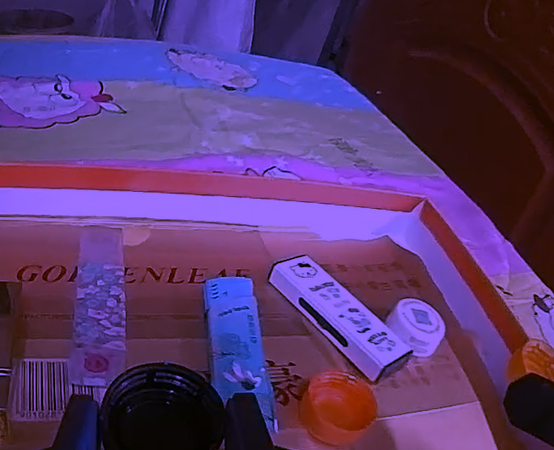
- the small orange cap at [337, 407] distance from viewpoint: 20 cm
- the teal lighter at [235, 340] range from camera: 21 cm
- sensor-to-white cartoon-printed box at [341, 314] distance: 24 cm
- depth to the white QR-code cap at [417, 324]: 25 cm
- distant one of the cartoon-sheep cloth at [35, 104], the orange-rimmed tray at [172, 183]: the cartoon-sheep cloth
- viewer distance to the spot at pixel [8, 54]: 43 cm
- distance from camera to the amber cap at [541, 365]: 17 cm
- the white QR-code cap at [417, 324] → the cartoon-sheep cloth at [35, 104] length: 31 cm
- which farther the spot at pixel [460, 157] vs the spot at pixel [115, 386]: the spot at pixel [460, 157]
